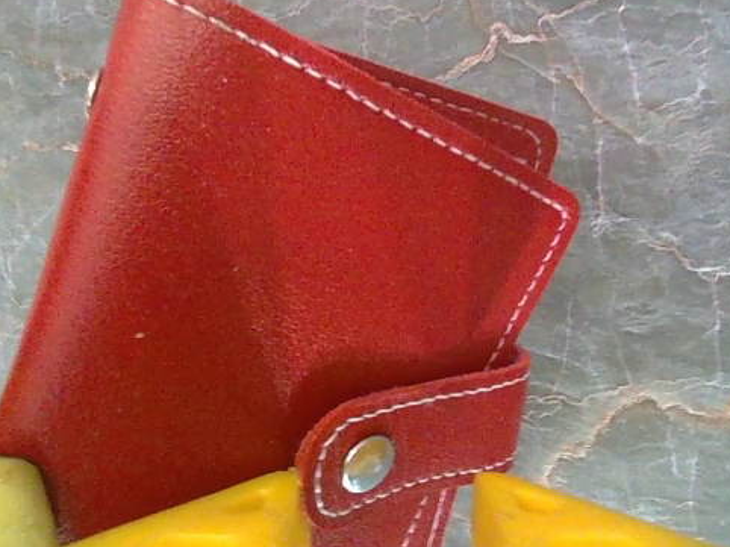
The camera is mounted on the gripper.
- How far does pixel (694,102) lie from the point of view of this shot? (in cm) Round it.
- The camera is 13 cm from pixel (694,102).
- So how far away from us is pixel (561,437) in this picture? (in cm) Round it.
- It's about 14 cm away.
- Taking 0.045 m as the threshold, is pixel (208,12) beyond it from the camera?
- yes
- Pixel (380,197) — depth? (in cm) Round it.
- It's about 8 cm away.
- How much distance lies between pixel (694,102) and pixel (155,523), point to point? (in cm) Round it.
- roughly 13 cm
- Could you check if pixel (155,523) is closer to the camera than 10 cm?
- yes
